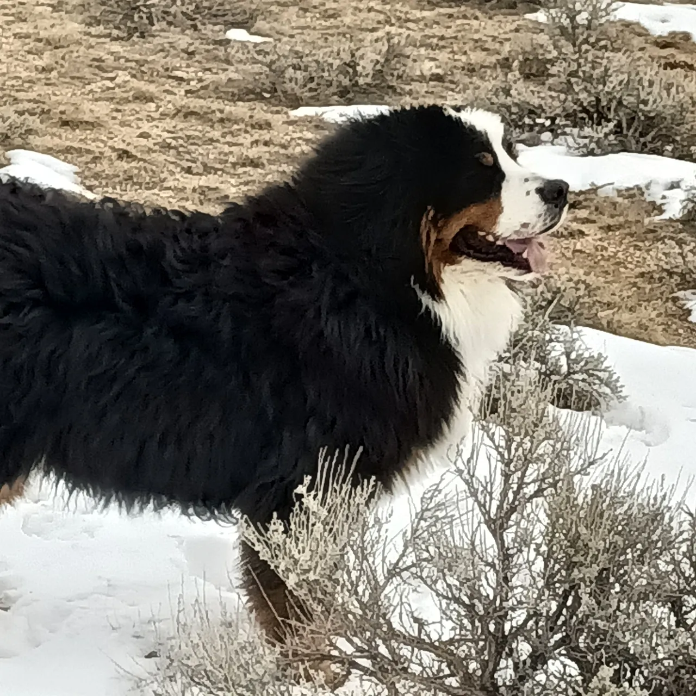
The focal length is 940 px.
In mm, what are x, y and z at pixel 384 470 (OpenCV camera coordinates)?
(108, 366, 2801)

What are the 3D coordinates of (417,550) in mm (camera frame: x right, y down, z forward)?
(184, 537, 2490)

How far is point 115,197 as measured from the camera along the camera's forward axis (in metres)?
6.34

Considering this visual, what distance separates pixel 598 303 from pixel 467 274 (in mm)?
3014

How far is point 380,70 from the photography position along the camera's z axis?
27.7 feet

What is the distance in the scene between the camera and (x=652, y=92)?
24.4ft

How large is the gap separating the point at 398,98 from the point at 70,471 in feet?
19.6

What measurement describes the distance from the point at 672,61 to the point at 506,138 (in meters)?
6.11

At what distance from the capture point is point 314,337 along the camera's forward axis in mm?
2680

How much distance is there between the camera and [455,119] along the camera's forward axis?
2832mm

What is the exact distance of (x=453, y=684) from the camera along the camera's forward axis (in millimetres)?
2543

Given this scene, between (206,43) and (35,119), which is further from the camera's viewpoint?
(206,43)

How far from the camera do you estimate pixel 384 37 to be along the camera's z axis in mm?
9070

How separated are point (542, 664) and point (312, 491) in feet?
2.63

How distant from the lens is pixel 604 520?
2320 millimetres

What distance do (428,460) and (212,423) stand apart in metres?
0.70

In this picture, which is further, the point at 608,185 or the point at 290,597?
the point at 608,185

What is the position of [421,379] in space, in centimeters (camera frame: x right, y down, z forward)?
(22, 9, 278)

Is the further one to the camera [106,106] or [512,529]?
[106,106]

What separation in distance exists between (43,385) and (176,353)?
37 cm

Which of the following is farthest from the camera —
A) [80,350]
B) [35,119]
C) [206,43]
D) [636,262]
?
[206,43]

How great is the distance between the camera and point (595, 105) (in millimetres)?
7633

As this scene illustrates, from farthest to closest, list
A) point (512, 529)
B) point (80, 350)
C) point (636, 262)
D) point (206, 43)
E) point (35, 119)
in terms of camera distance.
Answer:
point (206, 43) > point (35, 119) > point (636, 262) > point (512, 529) > point (80, 350)
